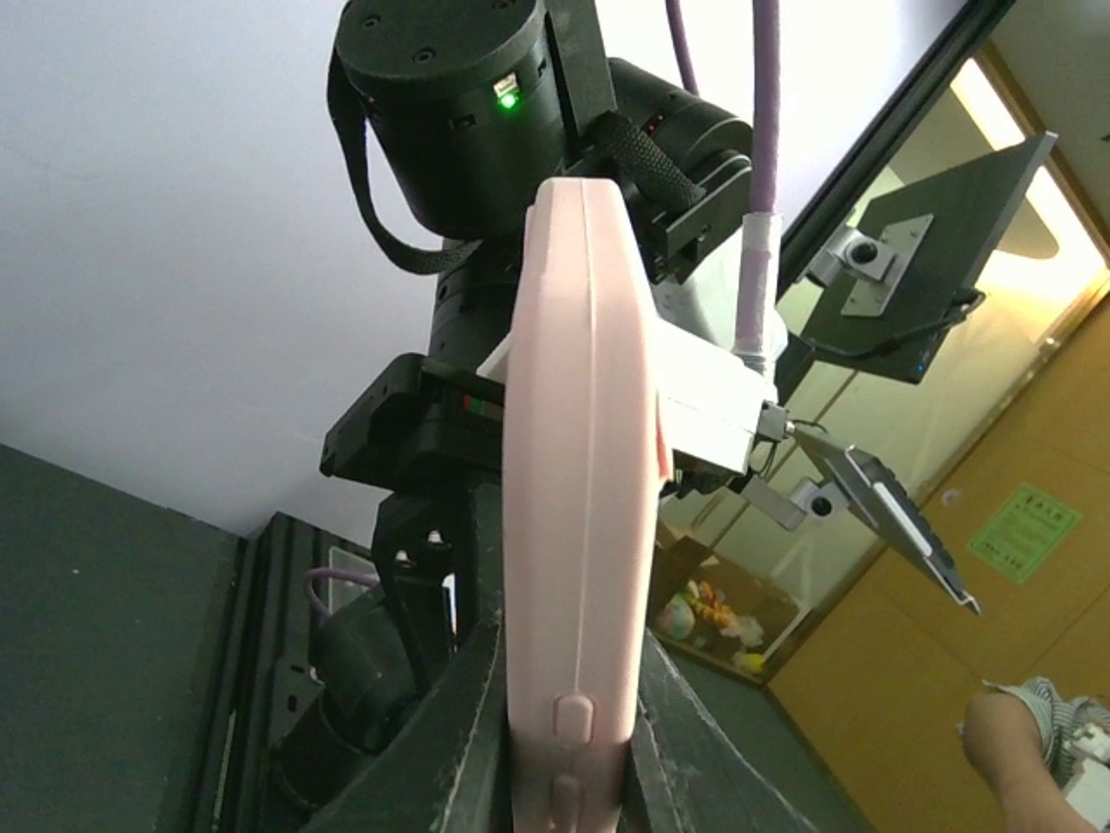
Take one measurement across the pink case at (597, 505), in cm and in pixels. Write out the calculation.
Actual size ≈ 1.4 cm
Edge pixels: (503, 505), (656, 505)
Size in the image = 656 − 503 = 153 px
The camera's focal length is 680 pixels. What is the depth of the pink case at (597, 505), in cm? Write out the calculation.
Depth = focal length × actual size ÷ size in the image = 680 × 1.4 ÷ 153 = 6.2 cm
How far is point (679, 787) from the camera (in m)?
0.062
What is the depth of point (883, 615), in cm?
314.3
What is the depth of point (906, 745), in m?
2.774
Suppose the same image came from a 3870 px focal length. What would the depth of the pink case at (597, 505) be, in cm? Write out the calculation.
Depth = focal length × actual size ÷ size in the image = 3870 × 1.4 ÷ 153 = 35.4 cm
